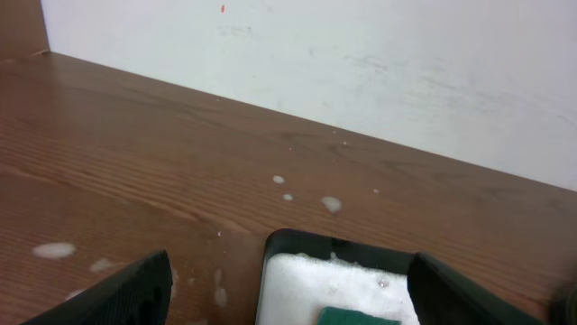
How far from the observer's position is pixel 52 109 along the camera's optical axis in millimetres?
409

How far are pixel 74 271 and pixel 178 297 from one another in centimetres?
8.6

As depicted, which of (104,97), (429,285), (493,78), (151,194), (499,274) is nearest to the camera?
(429,285)

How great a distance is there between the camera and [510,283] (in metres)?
0.347

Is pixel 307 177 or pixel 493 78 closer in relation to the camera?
pixel 307 177

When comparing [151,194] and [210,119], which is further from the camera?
[210,119]

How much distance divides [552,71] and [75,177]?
0.744 meters

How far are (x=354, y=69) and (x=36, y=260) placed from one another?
0.506 metres

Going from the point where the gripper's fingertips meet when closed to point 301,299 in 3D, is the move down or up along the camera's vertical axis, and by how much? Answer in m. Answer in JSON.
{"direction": "down", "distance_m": 0.085}

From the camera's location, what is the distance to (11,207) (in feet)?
0.878

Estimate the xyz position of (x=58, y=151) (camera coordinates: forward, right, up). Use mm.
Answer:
(343, -276, 14)

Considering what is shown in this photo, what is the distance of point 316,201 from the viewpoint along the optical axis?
385 millimetres

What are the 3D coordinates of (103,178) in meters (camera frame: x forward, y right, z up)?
(0.326, -0.211, -0.017)

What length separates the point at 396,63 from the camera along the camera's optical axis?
523 millimetres

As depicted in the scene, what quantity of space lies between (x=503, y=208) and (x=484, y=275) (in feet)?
0.664

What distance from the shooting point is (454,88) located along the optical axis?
1.760ft

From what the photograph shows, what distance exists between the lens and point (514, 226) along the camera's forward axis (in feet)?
1.493

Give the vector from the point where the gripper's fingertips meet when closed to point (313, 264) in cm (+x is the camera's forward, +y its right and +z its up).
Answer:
(18.3, 2.2, -6.3)

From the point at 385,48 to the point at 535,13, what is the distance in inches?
9.28

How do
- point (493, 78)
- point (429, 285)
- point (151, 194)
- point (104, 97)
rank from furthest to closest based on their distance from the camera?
point (493, 78) > point (104, 97) > point (151, 194) > point (429, 285)

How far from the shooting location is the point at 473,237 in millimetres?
403

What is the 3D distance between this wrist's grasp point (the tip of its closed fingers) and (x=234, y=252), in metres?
0.208

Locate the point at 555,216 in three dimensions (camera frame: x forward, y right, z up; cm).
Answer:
(51.4, 47.0, -9.4)

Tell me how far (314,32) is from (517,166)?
0.506 m

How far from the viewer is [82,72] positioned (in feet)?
1.726

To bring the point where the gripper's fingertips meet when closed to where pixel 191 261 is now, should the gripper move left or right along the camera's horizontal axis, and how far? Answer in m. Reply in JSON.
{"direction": "left", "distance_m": 0.090}

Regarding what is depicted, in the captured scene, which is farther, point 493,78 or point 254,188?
point 493,78
